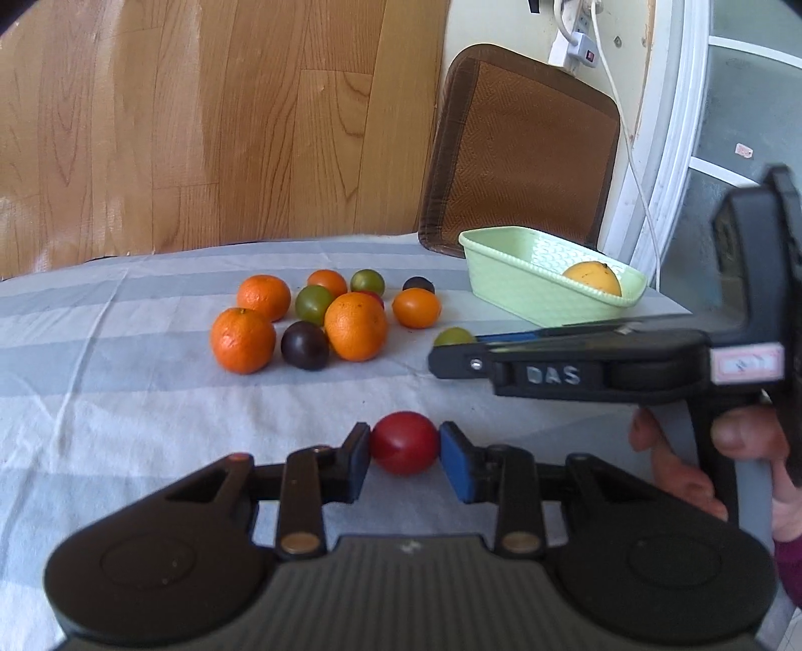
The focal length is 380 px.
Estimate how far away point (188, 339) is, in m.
0.22
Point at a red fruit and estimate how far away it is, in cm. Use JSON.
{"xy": [403, 442], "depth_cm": 13.9}
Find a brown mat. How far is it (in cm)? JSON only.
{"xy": [521, 149], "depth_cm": 48.7}
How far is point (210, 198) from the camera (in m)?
0.38
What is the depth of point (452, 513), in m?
0.15
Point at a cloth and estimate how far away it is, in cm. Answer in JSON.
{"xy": [125, 400], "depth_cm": 16.1}
